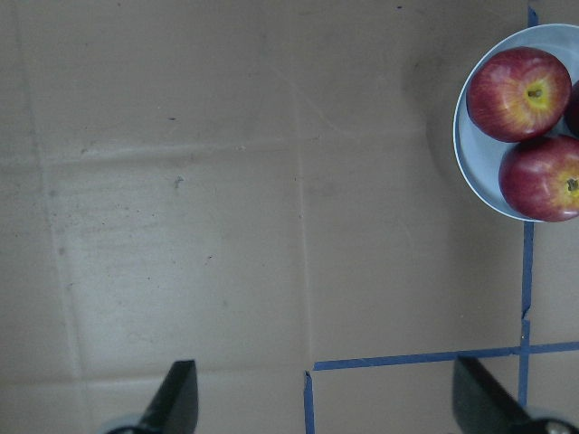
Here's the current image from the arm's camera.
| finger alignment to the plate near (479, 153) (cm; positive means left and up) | (-16.8, 9.5) |
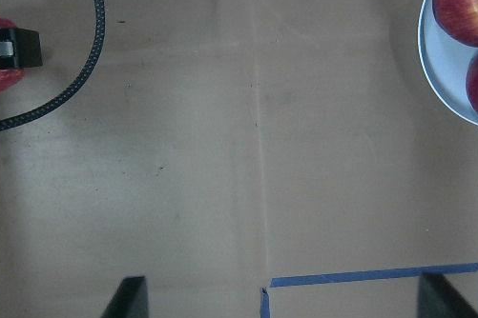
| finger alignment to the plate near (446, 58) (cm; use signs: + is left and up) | (-16.9, 9.5) |
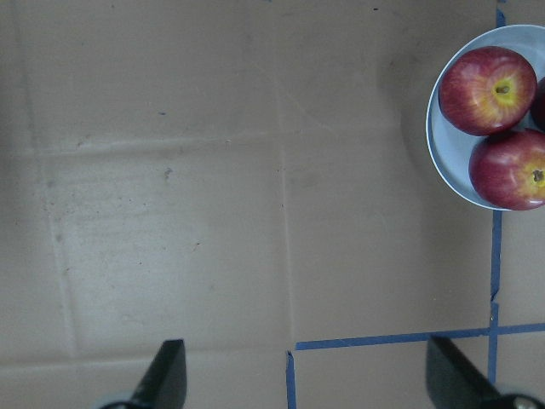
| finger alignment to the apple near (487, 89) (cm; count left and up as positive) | (-17.0, 13.8) |
